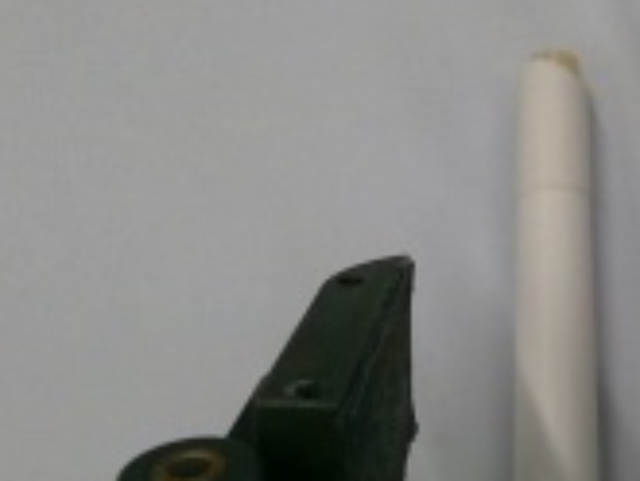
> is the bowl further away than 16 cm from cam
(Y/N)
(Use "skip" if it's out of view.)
skip
> Need depth of point column 378, row 1 from the camera.
17.0 cm.
> which one closer to camera, point column 265, row 351 or the slim white plastic pen? (Use "skip" if it's out of view.)
That's the slim white plastic pen.
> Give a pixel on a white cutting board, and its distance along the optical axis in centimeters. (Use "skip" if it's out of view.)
skip
> quick q: point column 250, row 234 under 30 cm from the cam? (Y/N)
Y
